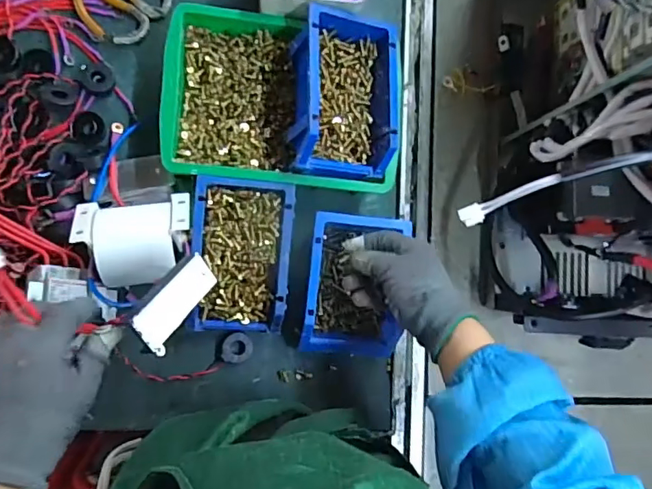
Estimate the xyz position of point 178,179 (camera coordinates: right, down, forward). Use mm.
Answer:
(-169, -75, 583)

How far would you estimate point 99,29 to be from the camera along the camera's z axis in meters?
0.574

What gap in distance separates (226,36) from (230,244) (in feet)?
0.753

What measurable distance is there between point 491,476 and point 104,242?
1.281 ft

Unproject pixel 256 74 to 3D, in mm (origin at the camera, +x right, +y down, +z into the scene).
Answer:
(-79, -192, 571)

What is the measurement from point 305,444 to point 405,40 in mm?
530

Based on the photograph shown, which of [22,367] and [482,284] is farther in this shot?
[482,284]

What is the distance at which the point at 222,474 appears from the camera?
0.268 meters

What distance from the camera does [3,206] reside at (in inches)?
20.83

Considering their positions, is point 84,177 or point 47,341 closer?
point 47,341

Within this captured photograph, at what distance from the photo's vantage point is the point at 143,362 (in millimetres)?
569

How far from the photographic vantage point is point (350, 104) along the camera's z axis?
55.4 centimetres

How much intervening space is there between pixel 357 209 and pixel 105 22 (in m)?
0.363

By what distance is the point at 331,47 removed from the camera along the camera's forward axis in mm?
541

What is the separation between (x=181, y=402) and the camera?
573 millimetres

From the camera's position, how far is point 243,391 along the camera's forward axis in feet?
1.919

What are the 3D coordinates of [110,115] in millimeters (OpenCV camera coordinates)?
(-248, -148, 579)

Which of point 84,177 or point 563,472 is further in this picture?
point 84,177

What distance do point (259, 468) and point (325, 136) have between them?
357 millimetres

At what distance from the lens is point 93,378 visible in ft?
1.224

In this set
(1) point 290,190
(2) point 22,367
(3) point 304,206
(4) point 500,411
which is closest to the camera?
(2) point 22,367

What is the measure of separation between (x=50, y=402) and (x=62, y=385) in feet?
0.040

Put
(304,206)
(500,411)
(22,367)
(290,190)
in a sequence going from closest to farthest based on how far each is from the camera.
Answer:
(22,367), (500,411), (290,190), (304,206)
